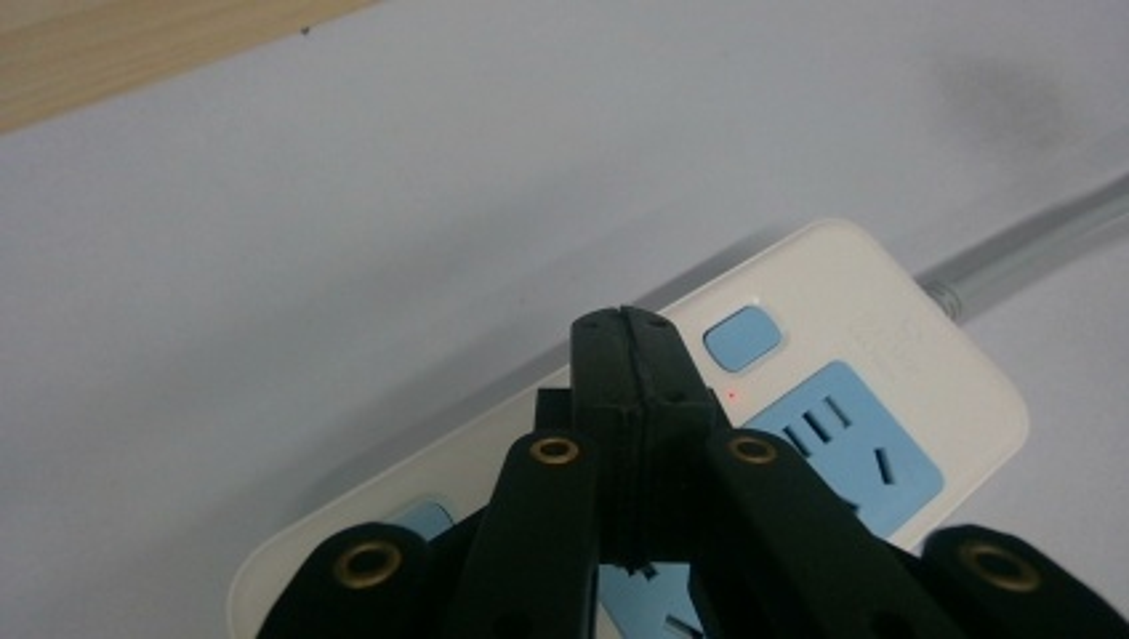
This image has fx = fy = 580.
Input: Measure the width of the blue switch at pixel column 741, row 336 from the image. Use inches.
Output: 0.4 inches
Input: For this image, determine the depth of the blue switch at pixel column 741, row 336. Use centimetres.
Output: 13.2 centimetres
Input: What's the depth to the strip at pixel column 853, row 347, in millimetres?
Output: 134 millimetres
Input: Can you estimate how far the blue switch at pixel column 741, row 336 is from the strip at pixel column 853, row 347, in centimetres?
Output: 2.7 centimetres
